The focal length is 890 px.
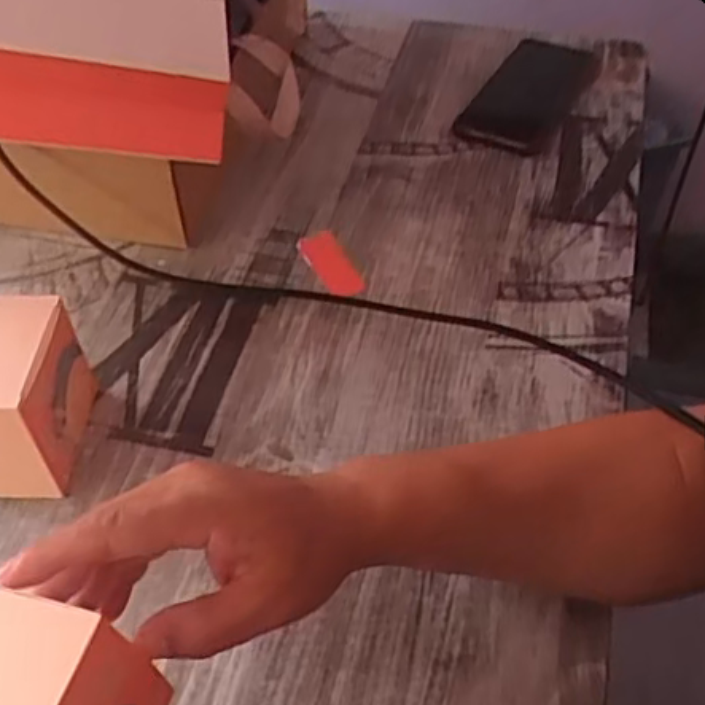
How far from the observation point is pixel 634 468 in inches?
17.54

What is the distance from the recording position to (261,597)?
0.37m

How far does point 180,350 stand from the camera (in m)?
0.60

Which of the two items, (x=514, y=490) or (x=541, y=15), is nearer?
(x=514, y=490)

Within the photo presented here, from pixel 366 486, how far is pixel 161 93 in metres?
0.32

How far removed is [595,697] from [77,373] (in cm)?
35.1

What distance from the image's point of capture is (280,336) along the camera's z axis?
616 millimetres

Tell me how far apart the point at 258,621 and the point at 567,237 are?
0.41 m

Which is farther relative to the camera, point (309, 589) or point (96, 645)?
point (309, 589)

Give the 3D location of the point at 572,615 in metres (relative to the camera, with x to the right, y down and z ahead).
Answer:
(0.116, 0.138, 0.468)

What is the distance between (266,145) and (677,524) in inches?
16.84

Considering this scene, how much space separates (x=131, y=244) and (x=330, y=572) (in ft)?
1.22

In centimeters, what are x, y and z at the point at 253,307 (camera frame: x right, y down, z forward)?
(-7.0, -3.2, 63.1)

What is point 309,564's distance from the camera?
1.255 feet

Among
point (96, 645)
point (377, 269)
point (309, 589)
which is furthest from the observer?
point (377, 269)

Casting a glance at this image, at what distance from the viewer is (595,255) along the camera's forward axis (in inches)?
26.11

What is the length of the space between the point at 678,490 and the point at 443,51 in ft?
1.75

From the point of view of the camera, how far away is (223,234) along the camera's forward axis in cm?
67.3

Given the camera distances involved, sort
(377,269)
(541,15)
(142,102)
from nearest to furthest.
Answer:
(142,102), (377,269), (541,15)

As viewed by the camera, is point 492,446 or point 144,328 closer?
point 492,446

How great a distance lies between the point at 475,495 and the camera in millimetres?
427

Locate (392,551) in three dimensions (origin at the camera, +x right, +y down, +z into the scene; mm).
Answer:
(19, 93, 413)

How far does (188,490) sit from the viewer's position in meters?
0.37
